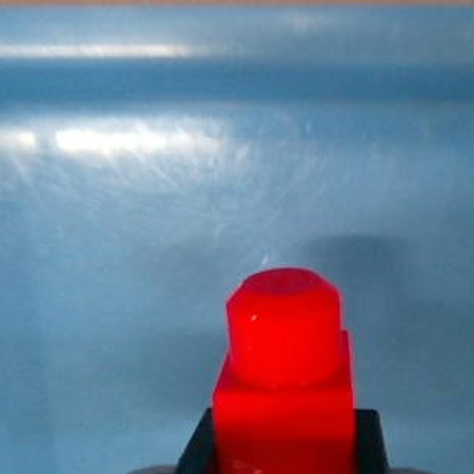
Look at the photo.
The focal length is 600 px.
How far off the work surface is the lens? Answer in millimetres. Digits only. 179
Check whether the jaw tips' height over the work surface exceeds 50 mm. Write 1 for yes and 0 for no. 0.
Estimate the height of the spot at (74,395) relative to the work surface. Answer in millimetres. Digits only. 0
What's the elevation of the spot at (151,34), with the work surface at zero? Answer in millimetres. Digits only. 28
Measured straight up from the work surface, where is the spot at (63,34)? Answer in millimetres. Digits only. 28
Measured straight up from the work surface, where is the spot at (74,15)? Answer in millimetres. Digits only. 28
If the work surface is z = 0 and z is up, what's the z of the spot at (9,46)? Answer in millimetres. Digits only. 28
